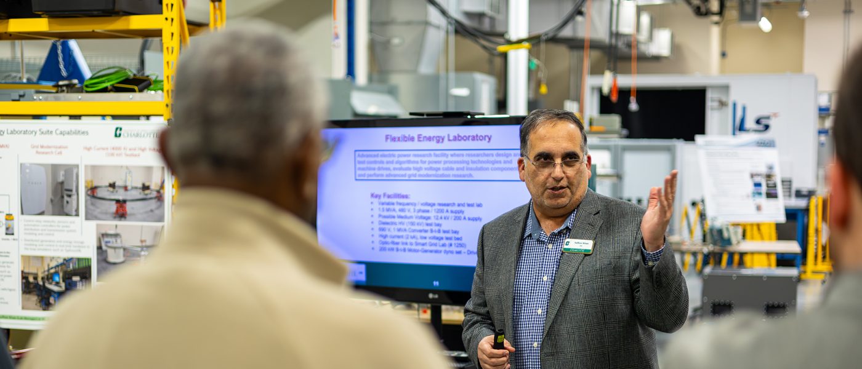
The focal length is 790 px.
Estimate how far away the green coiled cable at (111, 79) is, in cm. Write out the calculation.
Edge pixels: (84, 90), (129, 69)
Physical size ~ 17.1 cm
Size in pixels = sqrt((129 - 84)**2 + (90 - 69)**2) = 50 px
Distance from the camera = focal length * physical size / size in pixels = 790 * 17.1 / 50 = 270.2 cm
